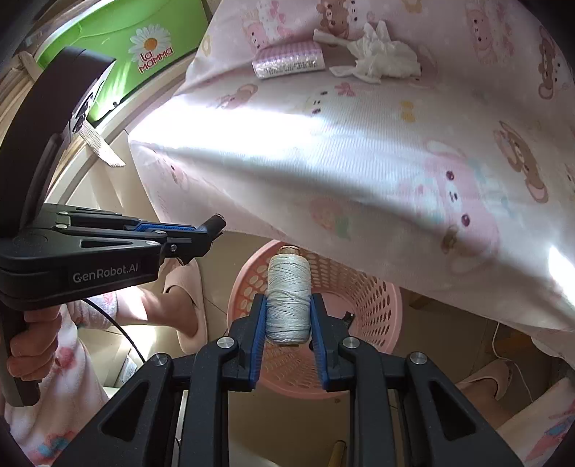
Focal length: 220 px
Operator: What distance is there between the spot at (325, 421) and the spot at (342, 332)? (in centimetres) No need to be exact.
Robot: 45 centimetres
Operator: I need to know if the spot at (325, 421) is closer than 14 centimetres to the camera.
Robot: no
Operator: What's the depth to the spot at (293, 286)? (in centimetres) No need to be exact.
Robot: About 11 centimetres from the camera.
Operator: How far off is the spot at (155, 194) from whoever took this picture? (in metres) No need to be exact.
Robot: I'd estimate 0.25 metres.
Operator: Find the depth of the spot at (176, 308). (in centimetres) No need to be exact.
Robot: About 44 centimetres.
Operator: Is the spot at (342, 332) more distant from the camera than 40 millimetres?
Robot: yes
